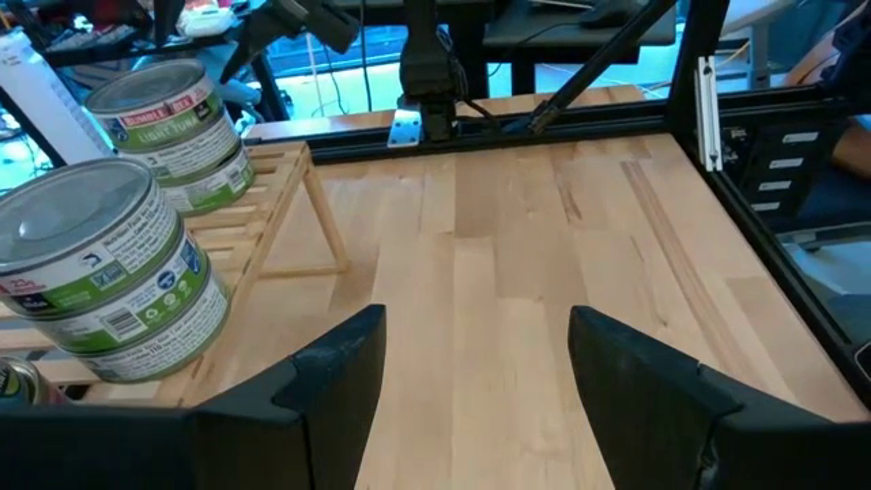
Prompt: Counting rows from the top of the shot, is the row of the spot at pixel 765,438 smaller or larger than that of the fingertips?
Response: larger

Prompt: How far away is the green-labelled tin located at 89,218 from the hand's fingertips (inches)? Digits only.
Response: 7.5

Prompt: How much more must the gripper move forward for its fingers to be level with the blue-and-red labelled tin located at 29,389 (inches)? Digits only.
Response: 2.5

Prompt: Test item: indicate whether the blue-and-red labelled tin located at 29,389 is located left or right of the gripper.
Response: left

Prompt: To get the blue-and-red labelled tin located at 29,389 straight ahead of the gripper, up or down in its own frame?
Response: down

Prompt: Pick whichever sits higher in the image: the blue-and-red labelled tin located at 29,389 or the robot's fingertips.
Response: the robot's fingertips

